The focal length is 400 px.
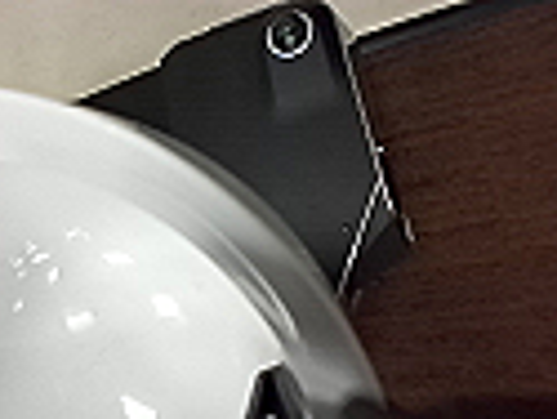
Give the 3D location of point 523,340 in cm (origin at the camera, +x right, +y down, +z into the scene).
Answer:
(35.4, 19.2, 61.7)

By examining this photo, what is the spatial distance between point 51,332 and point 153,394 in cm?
5.0

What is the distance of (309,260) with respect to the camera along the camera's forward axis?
4.79 inches

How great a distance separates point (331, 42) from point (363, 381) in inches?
16.03

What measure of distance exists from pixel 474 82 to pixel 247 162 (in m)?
0.341

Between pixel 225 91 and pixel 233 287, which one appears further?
pixel 225 91

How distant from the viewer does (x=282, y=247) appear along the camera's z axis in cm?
11.6

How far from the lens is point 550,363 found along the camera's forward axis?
1.996 feet

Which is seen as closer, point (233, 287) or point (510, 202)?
point (233, 287)

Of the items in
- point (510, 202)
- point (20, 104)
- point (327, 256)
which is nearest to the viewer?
point (20, 104)

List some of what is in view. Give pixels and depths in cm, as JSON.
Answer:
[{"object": "white bowl", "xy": [82, 278], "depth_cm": 16.1}]

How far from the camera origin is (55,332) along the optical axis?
0.530 ft

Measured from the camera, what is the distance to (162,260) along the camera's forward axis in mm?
156

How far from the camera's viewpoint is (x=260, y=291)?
4.68 inches

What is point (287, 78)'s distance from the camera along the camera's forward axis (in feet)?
1.526

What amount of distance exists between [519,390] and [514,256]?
0.194m

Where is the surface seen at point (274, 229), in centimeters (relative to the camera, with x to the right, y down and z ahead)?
(-0.1, 0.6, 11.8)

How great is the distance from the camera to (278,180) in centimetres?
44.3
